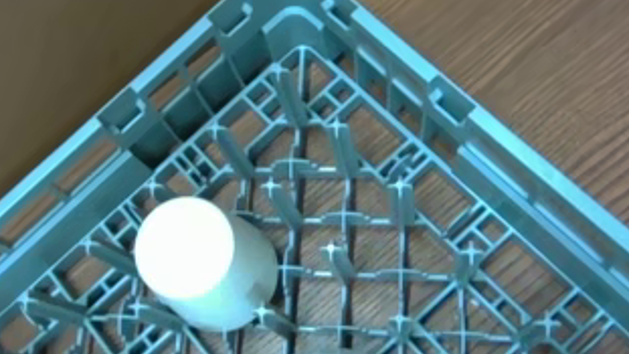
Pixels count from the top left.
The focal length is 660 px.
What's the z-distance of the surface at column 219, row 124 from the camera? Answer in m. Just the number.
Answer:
0.487
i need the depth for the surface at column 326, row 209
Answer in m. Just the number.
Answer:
0.464
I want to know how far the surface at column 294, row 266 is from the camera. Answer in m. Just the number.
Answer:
0.444
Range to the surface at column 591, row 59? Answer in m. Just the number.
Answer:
0.491
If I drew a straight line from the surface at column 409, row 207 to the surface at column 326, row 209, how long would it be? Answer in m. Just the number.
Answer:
0.063
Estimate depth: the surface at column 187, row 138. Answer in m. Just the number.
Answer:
0.484
